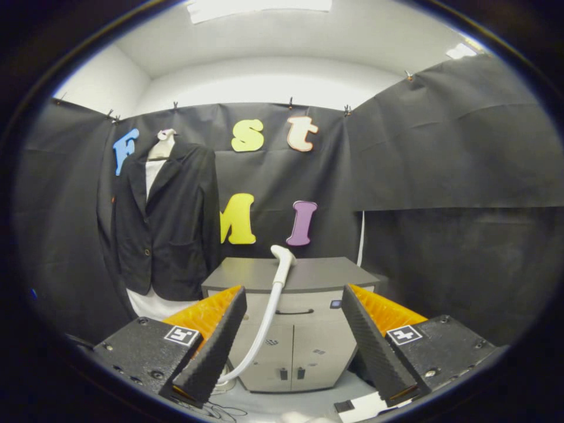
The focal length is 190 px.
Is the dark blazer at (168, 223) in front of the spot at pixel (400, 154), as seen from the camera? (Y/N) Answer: Y
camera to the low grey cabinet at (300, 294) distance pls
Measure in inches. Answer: approx. 18.9 in
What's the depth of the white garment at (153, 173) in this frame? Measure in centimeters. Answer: approx. 55.1 cm
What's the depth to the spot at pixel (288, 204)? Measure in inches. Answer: approx. 42.8 in
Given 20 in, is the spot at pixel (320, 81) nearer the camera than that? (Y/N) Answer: N
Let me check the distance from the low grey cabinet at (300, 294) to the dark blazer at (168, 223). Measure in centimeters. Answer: approx. 47.9 cm
